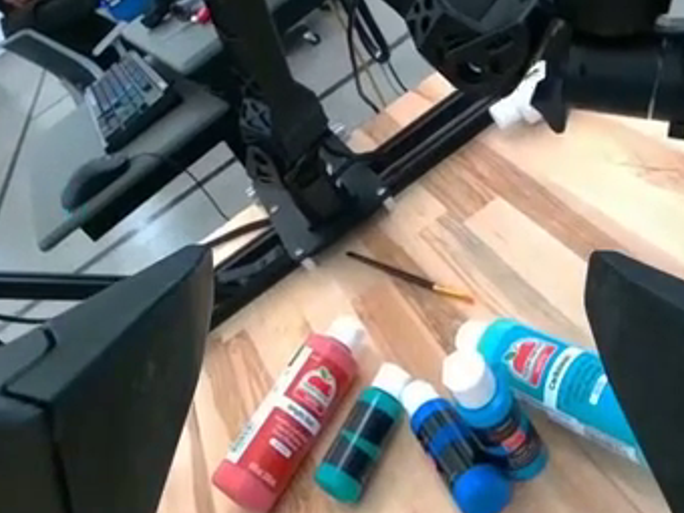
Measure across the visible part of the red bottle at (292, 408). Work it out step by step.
True size ~ 4.6 cm
Edge pixels: (270, 394), (320, 427)
Size in pixels = sqrt((320 - 270)**2 + (427 - 394)**2) = 60 px
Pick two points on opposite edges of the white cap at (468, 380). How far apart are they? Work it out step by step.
True size ~ 3.3 cm
Edge pixels: (453, 353), (483, 405)
Size in pixels = sqrt((483 - 453)**2 + (405 - 353)**2) = 60 px
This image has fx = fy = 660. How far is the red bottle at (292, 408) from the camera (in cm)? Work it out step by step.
Depth = focal length * true size / size in pixels = 660 * 4.6 / 60 = 50.6 cm
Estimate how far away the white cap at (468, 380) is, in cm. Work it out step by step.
Depth = focal length * true size / size in pixels = 660 * 3.3 / 60 = 36.3 cm
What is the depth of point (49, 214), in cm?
101.7
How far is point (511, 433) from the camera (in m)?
0.387
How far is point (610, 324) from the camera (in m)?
0.098
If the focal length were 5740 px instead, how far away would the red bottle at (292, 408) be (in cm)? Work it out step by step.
Depth = focal length * true size / size in pixels = 5740 * 4.6 / 60 = 440.1 cm
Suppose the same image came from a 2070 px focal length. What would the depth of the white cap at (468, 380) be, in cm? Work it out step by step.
Depth = focal length * true size / size in pixels = 2070 * 3.3 / 60 = 113.8 cm
